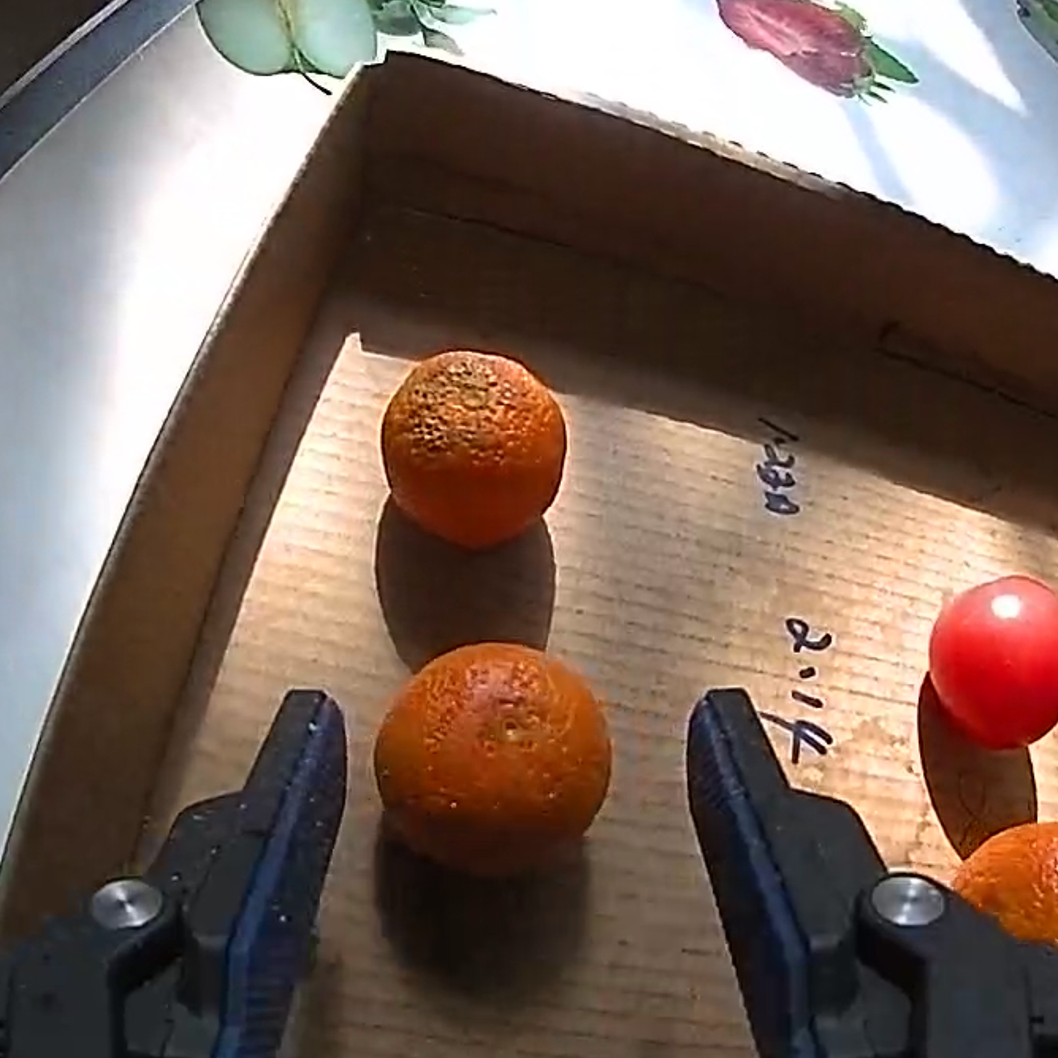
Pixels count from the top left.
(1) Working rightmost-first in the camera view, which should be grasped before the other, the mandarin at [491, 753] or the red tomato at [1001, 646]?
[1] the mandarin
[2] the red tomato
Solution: 2
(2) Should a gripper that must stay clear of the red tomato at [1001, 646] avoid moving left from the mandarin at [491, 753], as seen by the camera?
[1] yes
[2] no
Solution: 2
